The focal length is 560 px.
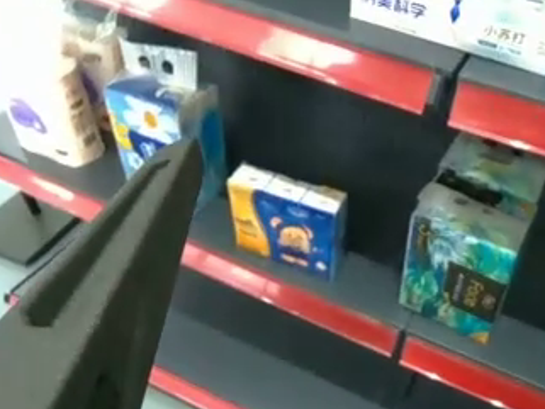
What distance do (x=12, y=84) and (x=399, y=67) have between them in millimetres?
681

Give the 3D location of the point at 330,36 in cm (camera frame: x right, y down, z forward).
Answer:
(5.5, -15.9, 52.0)

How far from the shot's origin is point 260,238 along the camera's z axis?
82.1cm

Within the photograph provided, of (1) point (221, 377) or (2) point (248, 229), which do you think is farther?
(1) point (221, 377)

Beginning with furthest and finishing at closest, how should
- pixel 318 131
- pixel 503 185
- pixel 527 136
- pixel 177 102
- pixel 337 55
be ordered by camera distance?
pixel 318 131 → pixel 177 102 → pixel 503 185 → pixel 337 55 → pixel 527 136

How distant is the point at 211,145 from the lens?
876mm

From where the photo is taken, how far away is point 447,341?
728 mm

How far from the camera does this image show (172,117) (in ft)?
2.618

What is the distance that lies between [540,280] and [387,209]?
27.5 centimetres

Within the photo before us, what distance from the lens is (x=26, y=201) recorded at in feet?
5.234

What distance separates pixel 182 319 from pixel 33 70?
0.566 meters

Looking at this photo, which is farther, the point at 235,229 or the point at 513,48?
the point at 235,229

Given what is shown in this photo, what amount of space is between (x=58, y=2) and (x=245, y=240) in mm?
491

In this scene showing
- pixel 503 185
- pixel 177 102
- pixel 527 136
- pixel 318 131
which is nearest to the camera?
pixel 527 136

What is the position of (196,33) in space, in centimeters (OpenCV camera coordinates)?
(-7.7, -17.8, 59.5)

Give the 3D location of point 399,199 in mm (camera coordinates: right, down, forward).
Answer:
(221, -8, 947)

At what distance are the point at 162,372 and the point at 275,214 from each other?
515 mm

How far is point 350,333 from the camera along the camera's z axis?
783 mm

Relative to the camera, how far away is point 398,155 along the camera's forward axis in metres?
0.927

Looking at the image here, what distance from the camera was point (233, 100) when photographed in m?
1.071

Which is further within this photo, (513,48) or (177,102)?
(177,102)

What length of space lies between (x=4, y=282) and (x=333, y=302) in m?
0.995

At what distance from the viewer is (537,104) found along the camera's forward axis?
1.446 ft
